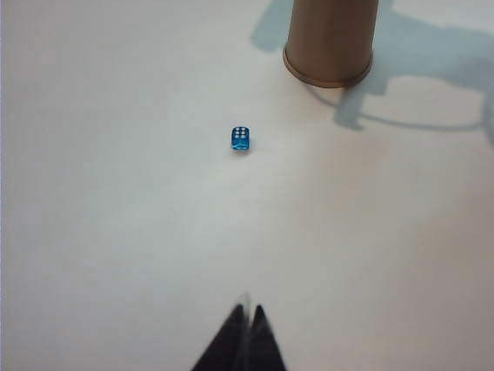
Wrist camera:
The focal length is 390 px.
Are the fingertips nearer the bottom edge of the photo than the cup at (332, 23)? yes
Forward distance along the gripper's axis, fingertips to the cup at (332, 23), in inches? approx. 8.4 inches
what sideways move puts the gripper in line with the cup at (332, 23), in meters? right: 0.039 meters
